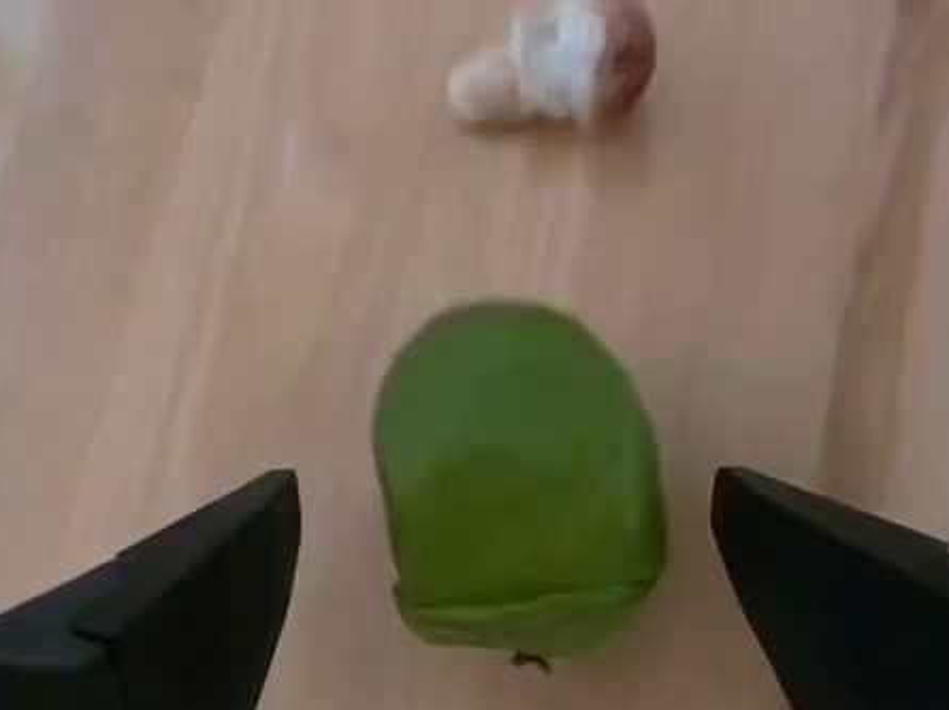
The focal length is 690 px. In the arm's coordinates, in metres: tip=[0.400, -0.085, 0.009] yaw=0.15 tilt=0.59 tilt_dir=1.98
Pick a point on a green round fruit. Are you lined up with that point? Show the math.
Green round fruit: pixel (523, 480)
Going straight down, the gripper lands at: (504, 511)
Error right in the picture ≈ 0.005 m
Error up in the picture ≈ 0.003 m
Picture right, in the arm's axes = (cos(yaw), sin(yaw)) = (cos(0.15), sin(0.15)) = (0.989, 0.149)
Picture up, in the arm's axes = (-sin(yaw), cos(yaw)) = (-0.149, 0.989)
Move = error right × picture right + error up × picture up = 0.005 × (0.989, 0.149) + 0.003 × (-0.149, 0.989) = (0.004, 0.004) m
New position = tip + move = (0.400, -0.085) + (0.004, 0.004) = (0.404, -0.081) m
Distance to move = √(0.004² + 0.004²) = 0.006 m
Lined up (within 0.02 m)? 0.006 < 0.02, so yes
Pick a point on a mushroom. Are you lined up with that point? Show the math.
Mushroom: pixel (559, 60)
Going straight down, the gripper lands at: (504, 511)
Error right in the picture ≈ 0.012 m
Error up in the picture ≈ 0.076 m
Picture right, in the arm's axes = (cos(yaw), sin(yaw)) = (cos(0.15), sin(0.15)) = (0.989, 0.149)
Picture up, in the arm's axes = (-sin(yaw), cos(yaw)) = (-0.149, 0.989)
Move = error right × picture right + error up × picture up = 0.012 × (0.989, 0.149) + 0.076 × (-0.149, 0.989) = (0.001, 0.077) m
New position = tip + move = (0.400, -0.085) + (0.001, 0.077) = (0.401, -0.008) m
Distance to move = √(0.001² + 0.077²) = 0.077 m
Lined up (within 0.02 m)? 0.077 ≥ 0.02, so no
